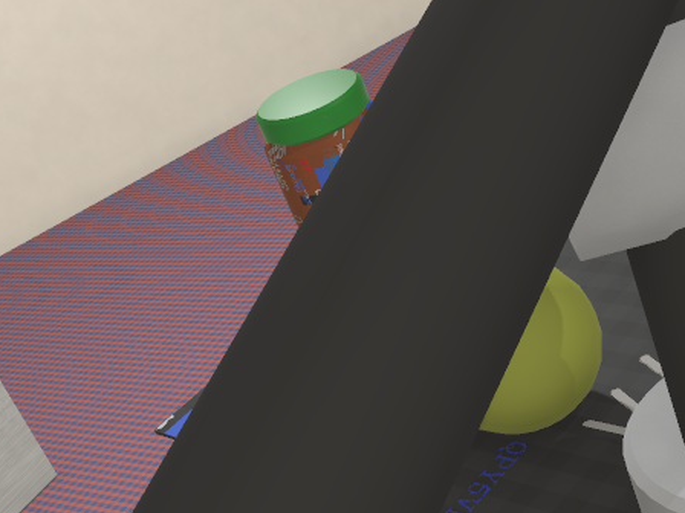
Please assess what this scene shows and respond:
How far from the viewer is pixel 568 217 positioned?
1.114 ft

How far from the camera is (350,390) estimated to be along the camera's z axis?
0.290 meters

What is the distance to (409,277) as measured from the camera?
30.4 cm

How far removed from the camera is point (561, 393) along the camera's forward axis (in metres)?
0.551

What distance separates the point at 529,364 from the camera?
0.542 meters

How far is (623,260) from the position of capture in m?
0.683
